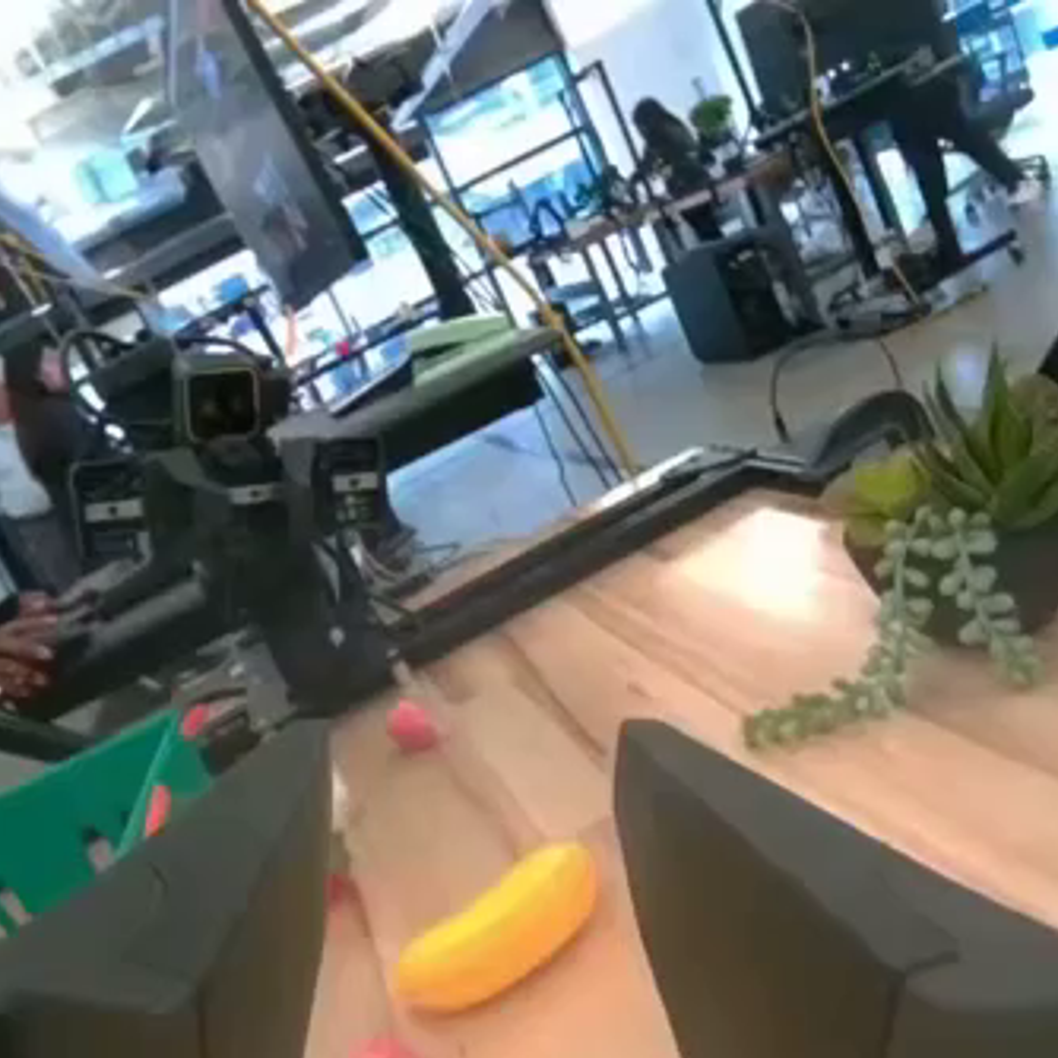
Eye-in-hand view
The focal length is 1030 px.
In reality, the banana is 3.5 cm wide.
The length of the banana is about 9.1 cm.
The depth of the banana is 39.1 cm.
